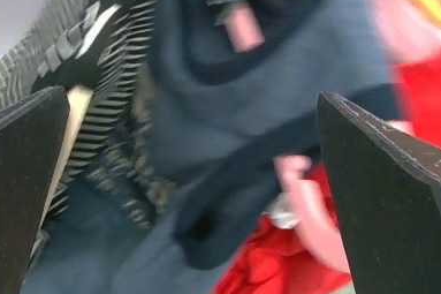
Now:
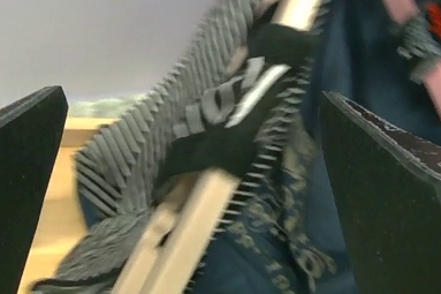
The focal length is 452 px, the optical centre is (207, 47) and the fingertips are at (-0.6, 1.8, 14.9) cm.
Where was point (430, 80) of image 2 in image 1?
[228, 21]
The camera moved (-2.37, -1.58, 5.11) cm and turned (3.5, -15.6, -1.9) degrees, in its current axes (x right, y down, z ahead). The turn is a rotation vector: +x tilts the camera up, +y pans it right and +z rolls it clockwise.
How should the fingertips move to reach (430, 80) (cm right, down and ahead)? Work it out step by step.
In image 1: (228, 21)
Lens distortion: small
Corrected for the turn = (228, 21) rotated by (-3.5, 15.6, 1.9) degrees = (356, 51)
Disparity in x = 356 − 430 = -74 px
Pixels from centre = 356 − 207 = 149 px
Depth = (focal length × move right − pixels from centre × move ahead) / disparity = (452 × (-2.37) − 149 × 5.11) / (-74) = (-1071.24 − 761.39) / (-74) = -1832.63 / (-74) = 24.8 cm
Right of the camera = (x − centre x) × depth / focal length = (430 − 207) × 24.8 / 452 = 12.2 cm
Down from the camera = (y − centre y) × depth / focal length = (80 − 47) × 24.8 / 452 = 1.8 cm
From the fingertips = (right, down, depth) − fingertips = (12.2, 1.8, 24.8) − (-0.6, 1.8, 14.9) = (12.8, 0.0, 9.9) cm
Is that point where the fingertips would close? no
